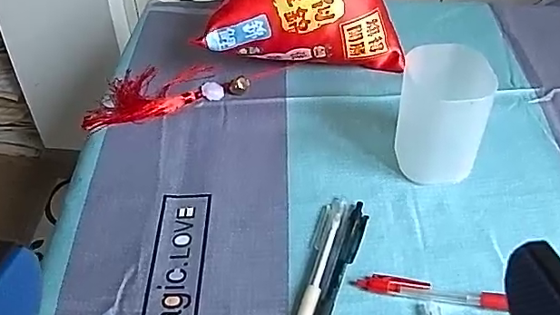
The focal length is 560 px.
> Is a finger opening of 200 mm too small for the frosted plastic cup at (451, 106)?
no
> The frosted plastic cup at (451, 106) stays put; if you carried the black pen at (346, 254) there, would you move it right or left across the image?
right
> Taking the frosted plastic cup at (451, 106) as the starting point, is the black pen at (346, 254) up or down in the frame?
down
